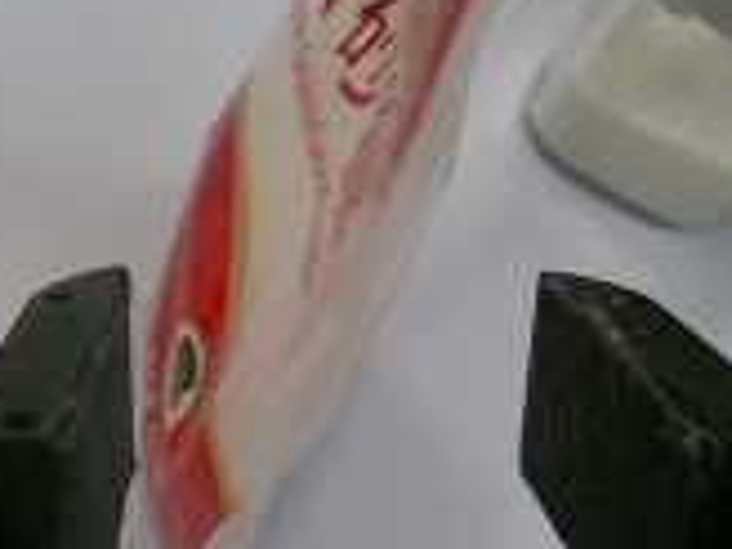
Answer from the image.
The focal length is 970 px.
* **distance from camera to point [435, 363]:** 26.5 cm
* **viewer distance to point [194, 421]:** 17.7 cm
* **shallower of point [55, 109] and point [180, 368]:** point [180, 368]
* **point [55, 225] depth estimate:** 24.8 cm
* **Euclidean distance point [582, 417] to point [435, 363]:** 16.9 cm
